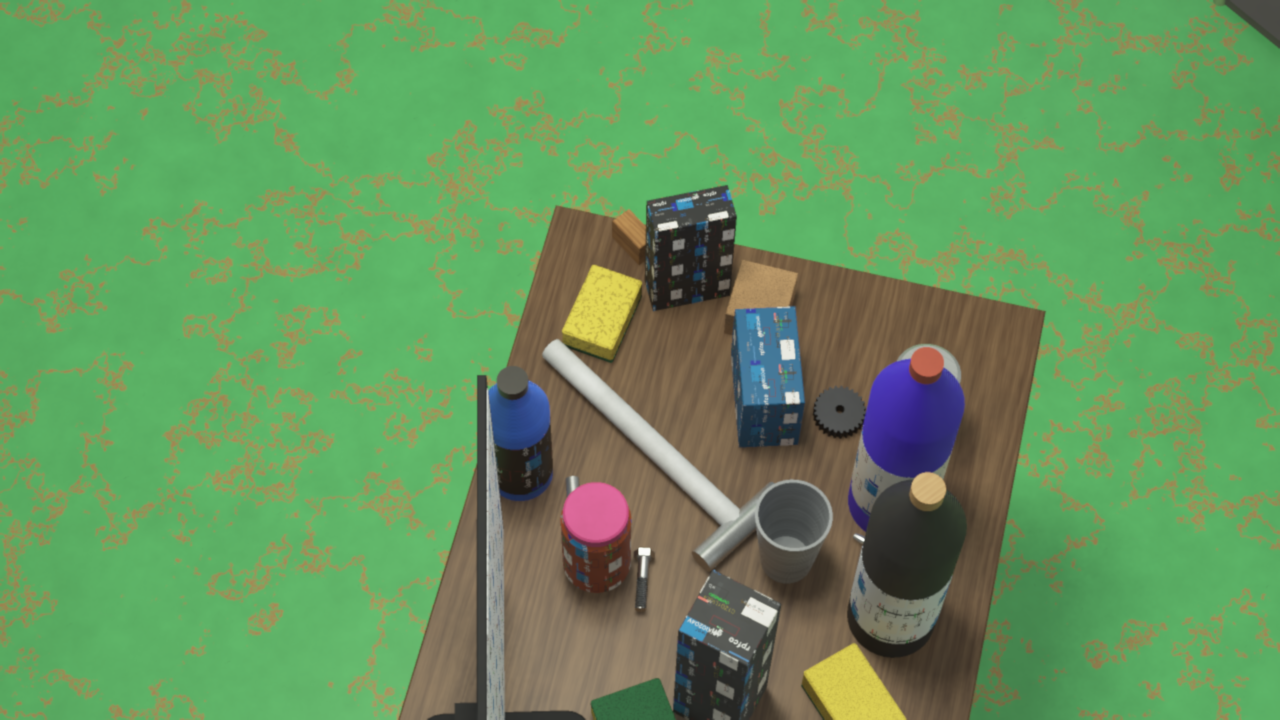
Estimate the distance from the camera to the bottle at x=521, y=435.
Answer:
Approximately 2.21 m.
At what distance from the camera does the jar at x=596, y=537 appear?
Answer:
Approximately 2.18 m.
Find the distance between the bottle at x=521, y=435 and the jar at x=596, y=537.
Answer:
Approximately 0.12 m.
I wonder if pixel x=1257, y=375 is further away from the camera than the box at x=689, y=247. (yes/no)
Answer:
Yes.
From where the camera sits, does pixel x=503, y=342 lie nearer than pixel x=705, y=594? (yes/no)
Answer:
No.
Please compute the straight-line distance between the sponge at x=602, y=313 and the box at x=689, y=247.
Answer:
Approximately 0.13 m.
